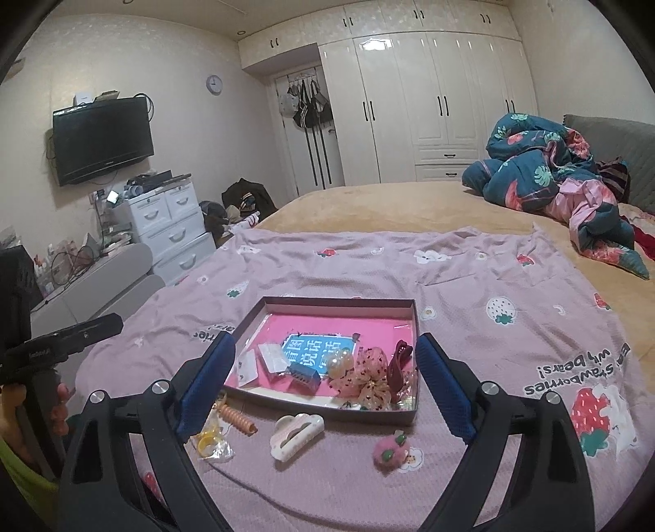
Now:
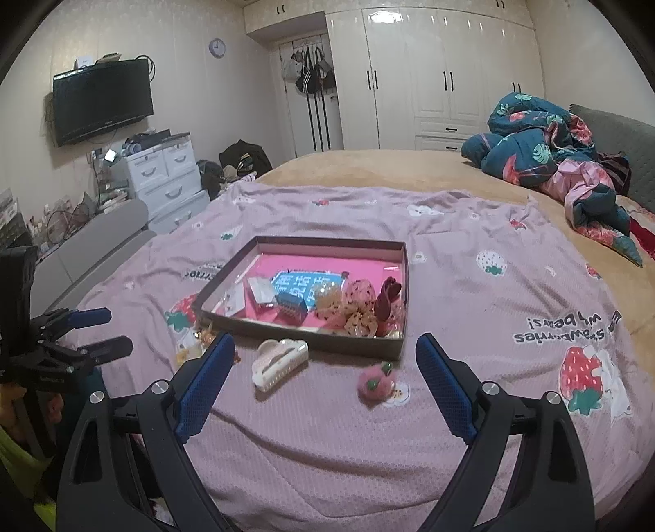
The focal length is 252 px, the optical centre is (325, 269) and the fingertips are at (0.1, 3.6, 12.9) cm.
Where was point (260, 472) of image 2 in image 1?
out of view
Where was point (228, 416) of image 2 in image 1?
[250, 486]
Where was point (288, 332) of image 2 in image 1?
[304, 407]
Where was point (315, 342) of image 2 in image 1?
[331, 414]
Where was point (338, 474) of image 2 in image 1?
out of view
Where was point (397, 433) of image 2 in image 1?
[411, 495]
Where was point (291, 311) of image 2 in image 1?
[305, 383]
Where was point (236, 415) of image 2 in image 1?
[258, 485]
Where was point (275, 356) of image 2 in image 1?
[292, 430]
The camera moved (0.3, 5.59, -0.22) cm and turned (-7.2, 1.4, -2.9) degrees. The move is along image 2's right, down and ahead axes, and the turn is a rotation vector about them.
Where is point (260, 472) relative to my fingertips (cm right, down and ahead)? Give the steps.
Match in image 1: out of view, so can't triangulate
Depth by eye ≈ 17.9 cm
Right of the camera ≈ -6.2 cm
Down from the camera ≈ 19.8 cm
From the fingertips = (right, down, depth) − fingertips = (-6.2, 19.8, 17.9) − (0.1, 3.6, 12.9) = (-6.3, 16.2, 5.0) cm
Between the fingers? no
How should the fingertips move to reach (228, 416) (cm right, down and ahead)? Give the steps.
Match in image 1: (250, 486)
Lens distortion: too large to triangulate
Depth by eye ≈ 22.5 cm
Right of the camera ≈ -10.5 cm
Down from the camera ≈ 16.1 cm
From the fingertips = (right, down, depth) − fingertips = (-10.5, 16.1, 22.5) − (0.1, 3.6, 12.9) = (-10.6, 12.5, 9.6) cm
Between the fingers? no
